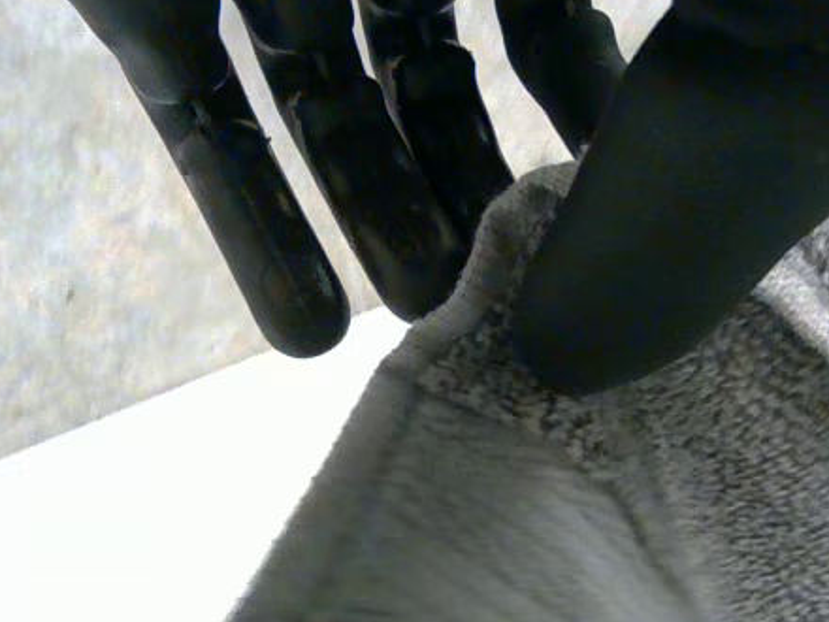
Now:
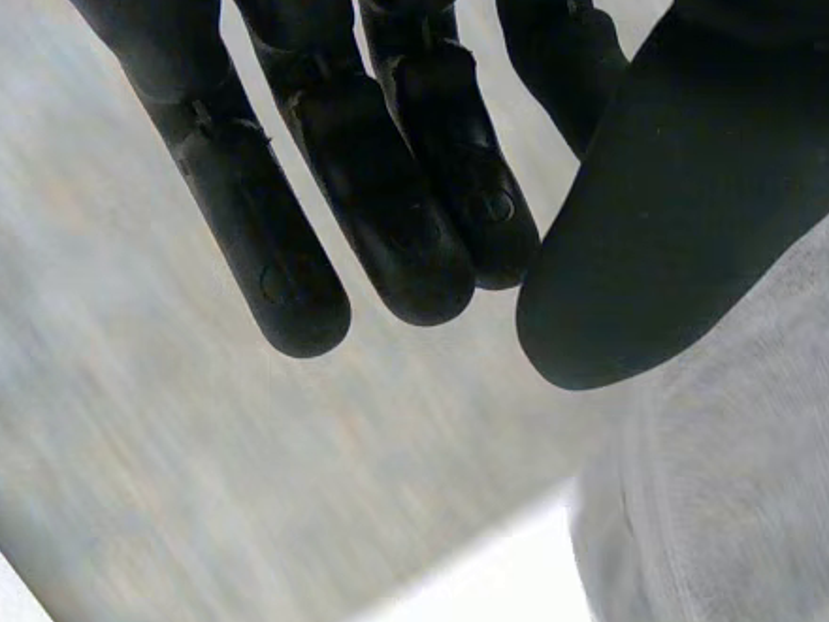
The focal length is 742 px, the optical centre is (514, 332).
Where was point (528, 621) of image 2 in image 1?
[50, 523]
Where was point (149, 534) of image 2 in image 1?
out of view
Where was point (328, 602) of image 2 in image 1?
out of view
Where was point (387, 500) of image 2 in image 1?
out of view
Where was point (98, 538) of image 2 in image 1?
out of view
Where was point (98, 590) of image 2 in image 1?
out of view
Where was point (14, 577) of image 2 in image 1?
out of view
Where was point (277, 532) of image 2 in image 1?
out of view
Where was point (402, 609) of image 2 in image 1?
out of view
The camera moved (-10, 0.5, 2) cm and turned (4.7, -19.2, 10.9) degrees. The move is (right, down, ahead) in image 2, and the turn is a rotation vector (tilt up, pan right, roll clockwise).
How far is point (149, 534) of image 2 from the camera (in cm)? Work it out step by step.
In image 1: out of view, so can't triangulate
Estimated depth: about 56.7 cm
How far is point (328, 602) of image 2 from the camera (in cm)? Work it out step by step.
In image 1: out of view, so can't triangulate
Estimated depth: about 59.7 cm
